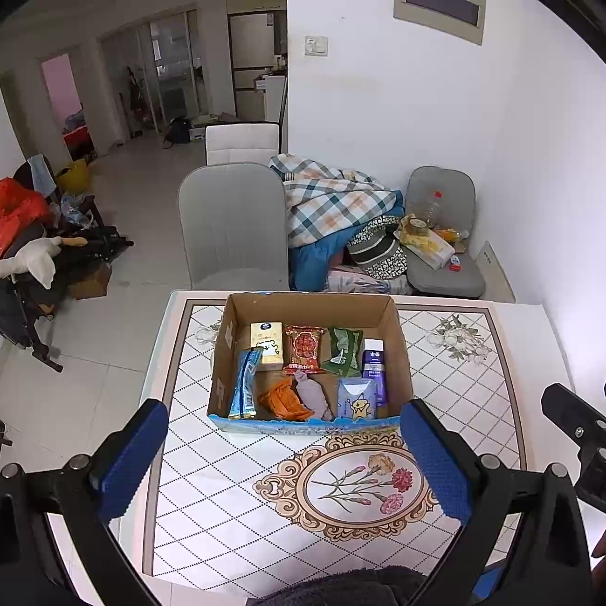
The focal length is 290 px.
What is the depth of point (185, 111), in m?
3.200
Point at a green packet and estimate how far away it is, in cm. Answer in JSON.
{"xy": [344, 350], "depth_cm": 53.0}
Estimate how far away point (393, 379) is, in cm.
50.5
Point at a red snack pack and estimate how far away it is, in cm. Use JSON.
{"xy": [304, 349], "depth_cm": 56.6}
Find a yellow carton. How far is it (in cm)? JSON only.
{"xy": [267, 343], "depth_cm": 54.7}
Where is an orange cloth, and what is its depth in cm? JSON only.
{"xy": [284, 399], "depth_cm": 48.2}
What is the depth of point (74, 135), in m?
3.066
